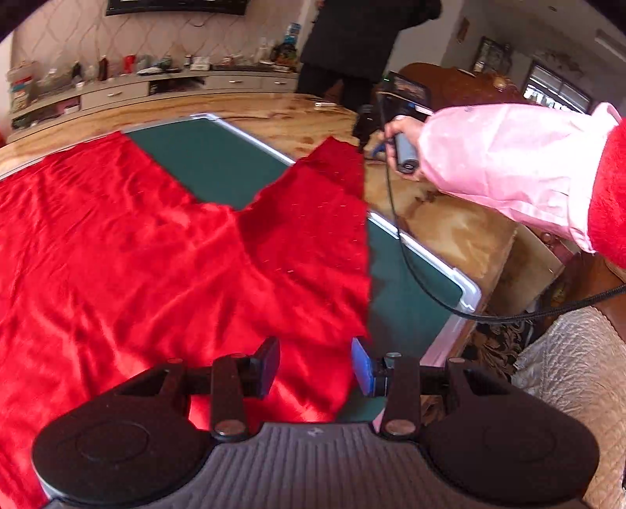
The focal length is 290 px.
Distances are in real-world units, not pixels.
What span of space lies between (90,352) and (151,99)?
2.00 m

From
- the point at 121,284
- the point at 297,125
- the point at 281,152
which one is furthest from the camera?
the point at 297,125

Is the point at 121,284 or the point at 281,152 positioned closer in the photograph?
the point at 121,284

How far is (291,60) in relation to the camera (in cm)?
220.1

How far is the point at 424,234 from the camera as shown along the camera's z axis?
374 mm

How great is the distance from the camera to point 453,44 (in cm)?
258.7

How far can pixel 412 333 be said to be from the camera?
0.23 m

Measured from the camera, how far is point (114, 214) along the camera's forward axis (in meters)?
0.24

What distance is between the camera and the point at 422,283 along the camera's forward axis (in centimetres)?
28.0

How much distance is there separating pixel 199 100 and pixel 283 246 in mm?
632

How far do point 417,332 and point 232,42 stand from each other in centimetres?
268.0

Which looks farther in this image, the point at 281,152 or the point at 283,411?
the point at 281,152

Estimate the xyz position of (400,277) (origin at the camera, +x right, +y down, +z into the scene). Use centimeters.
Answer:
(8.2, 0.6, 27.8)

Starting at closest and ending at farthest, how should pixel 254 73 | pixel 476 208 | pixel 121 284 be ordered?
pixel 121 284
pixel 476 208
pixel 254 73

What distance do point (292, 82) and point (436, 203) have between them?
2.36m

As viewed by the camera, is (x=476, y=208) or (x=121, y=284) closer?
(x=121, y=284)

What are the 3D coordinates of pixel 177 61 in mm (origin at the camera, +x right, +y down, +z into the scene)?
(-1081, -1622, 1620)

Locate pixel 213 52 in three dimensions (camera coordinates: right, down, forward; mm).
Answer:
(-858, -1804, 1791)

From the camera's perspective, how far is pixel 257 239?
25.7cm

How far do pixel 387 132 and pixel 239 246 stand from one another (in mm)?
300

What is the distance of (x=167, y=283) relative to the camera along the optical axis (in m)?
0.20

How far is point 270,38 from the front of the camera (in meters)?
2.03

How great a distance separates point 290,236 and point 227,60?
2.18 m
